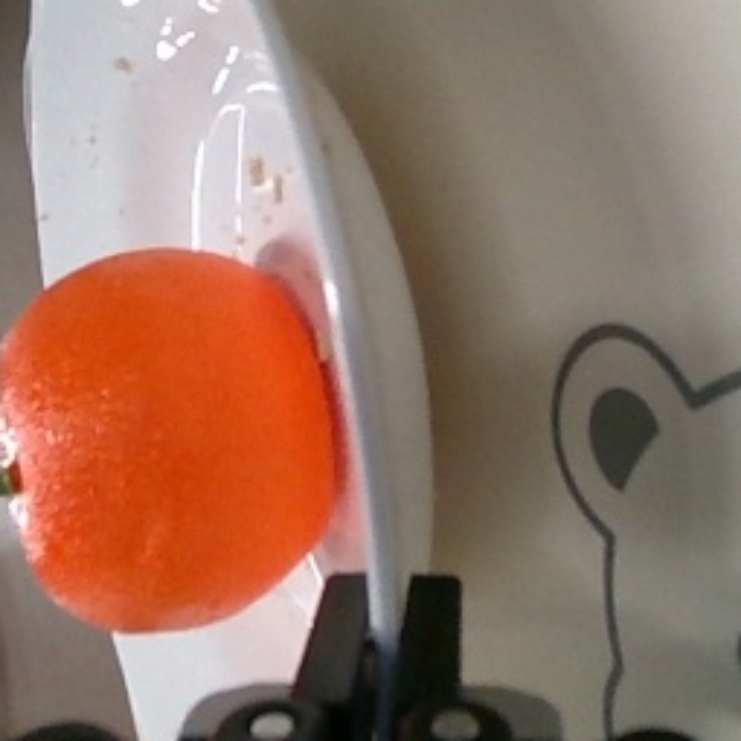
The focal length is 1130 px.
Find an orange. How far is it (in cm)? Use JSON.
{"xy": [161, 390], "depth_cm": 18.9}
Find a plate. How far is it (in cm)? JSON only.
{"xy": [181, 129], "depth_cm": 26.7}
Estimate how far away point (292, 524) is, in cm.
19.7
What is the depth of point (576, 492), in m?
0.18
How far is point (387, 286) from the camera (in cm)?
17.1
